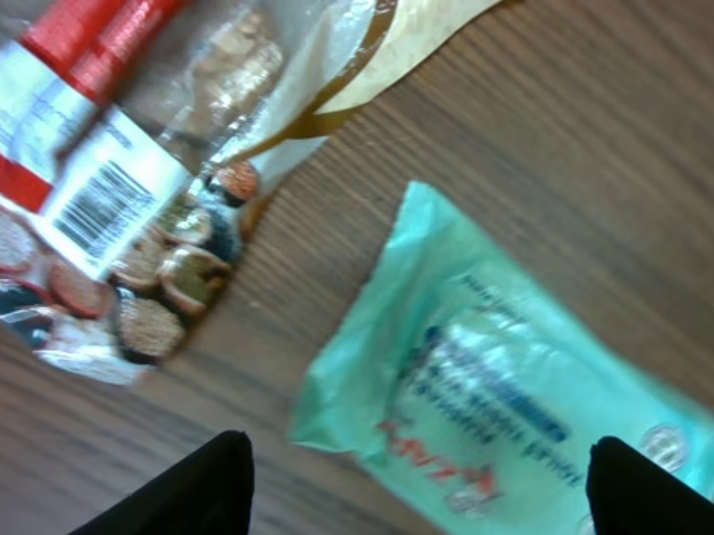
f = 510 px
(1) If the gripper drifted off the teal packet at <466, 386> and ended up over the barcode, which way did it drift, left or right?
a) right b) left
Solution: b)
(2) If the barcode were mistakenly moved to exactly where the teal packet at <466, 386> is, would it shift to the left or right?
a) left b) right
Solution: b)
